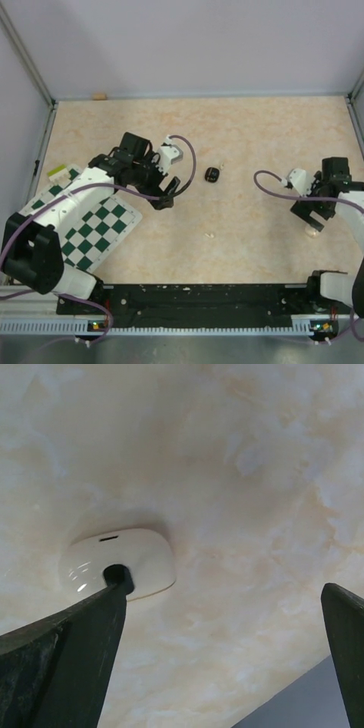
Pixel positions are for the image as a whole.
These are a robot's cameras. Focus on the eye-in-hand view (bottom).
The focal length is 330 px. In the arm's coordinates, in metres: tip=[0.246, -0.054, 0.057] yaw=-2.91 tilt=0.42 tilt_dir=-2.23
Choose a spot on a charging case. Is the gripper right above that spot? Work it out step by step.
Charging case: pixel (137, 557)
Spot straight below the gripper: (197, 539)
Gap right in the image: about -0.033 m
Gap up in the image: about 0.002 m
Image right, in the arm's axes = (cos(yaw), sin(yaw)) = (cos(-2.91), sin(-2.91)) = (-0.973, -0.230)
Image up, in the arm's axes = (-sin(yaw), cos(yaw)) = (0.230, -0.973)
Move = gap right * image right + gap up * image up = -0.033 * (-0.973, -0.230) + 0.002 * (0.230, -0.973) = (0.033, 0.006) m
New position = tip + move = (0.246, -0.054) + (0.033, 0.006) = (0.279, -0.048) m
Distance to move = sqrt(0.033^2 + 0.006^2) = 0.034 m
Lined up (within 0.02 m)? 0.034 >= 0.02, so no
